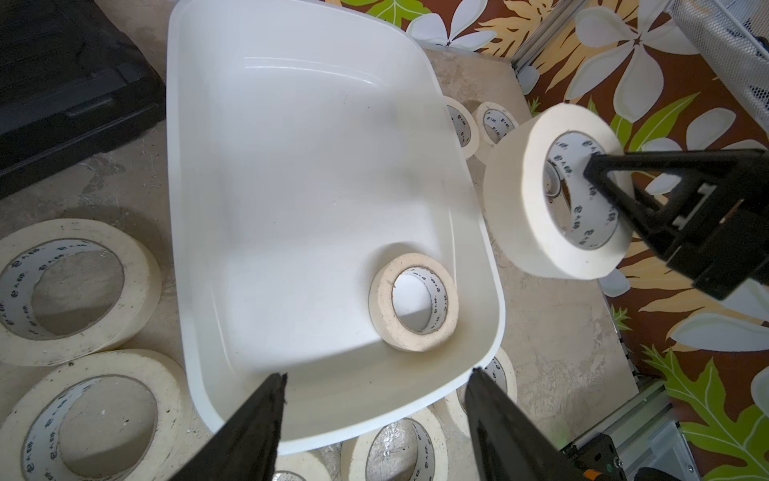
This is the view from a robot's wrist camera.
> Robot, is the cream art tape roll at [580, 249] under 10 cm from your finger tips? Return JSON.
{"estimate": false}
